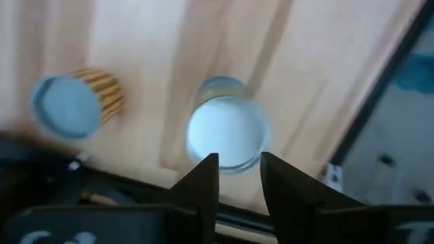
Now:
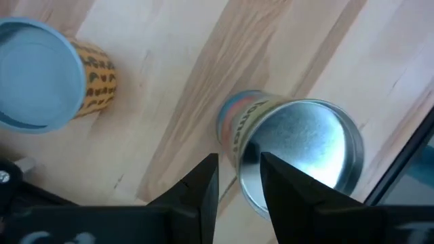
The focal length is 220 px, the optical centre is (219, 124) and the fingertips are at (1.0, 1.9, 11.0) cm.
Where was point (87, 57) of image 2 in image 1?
[96, 86]
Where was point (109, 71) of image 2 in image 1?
[114, 87]
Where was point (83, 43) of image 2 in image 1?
[92, 75]
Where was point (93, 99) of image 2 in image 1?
[109, 110]
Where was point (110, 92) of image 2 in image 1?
[119, 100]
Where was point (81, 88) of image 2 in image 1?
[98, 108]
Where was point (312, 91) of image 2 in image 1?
[267, 77]
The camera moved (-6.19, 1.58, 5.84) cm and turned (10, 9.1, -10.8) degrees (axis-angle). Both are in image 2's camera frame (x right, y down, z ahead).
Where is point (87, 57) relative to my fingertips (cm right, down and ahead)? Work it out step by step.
In image 1: (96, 86)
Lens distortion: small
Corrected for the turn = (96, 86) rotated by (-10, -9.1, 10.8) degrees = (56, 95)
Disparity in y = 95 - 57 = 38 px
Pixels from centre = 95 - 124 = -29 px
Depth = (focal length * move down - pixels from centre * move ahead) / disparity = (220 * 1.58 - (-29) * 5.84) / 38 = (347.6 - (-169.36)) / 38 = 516.96 / 38 = 13.6 cm
Right of the camera = (x - centre x) * depth / focal length = (87 - 219) * 13.6 / 220 = -8.2 cm
Down from the camera = (y - centre y) * depth / focal length = (57 - 124) * 13.6 / 220 = -4.1 cm
Offset = (right, down, depth) - fingertips = (-8.2, -4.1, 13.6) - (1.0, 1.9, 11.0) = (-9.2, -6.0, 2.6) cm
Between the fingers? no
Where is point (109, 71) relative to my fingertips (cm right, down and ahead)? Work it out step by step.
In image 1: (114, 87)
Lens distortion: small
Corrected for the turn = (114, 87) rotated by (-10, -9.1, 10.8) degrees = (77, 100)
Disparity in x = 77 - 109 = -32 px
Pixels from centre = 77 - 219 = -142 px
Depth = (focal length * move right - pixels from centre * move ahead) / disparity = (220 * (-6.19) - (-142) * 5.84) / (-32) = (-1361.8 - (-829.28)) / (-32) = -532.52 / (-32) = 16.6 cm
Right of the camera = (x - centre x) * depth / focal length = (109 - 219) * 16.6 / 220 = -8.3 cm
Down from the camera = (y - centre y) * depth / focal length = (71 - 124) * 16.6 / 220 = -4.0 cm
Offset = (right, down, depth) - fingertips = (-8.3, -4.0, 16.6) - (1.0, 1.9, 11.0) = (-9.3, -5.9, 5.6) cm
Between the fingers? no
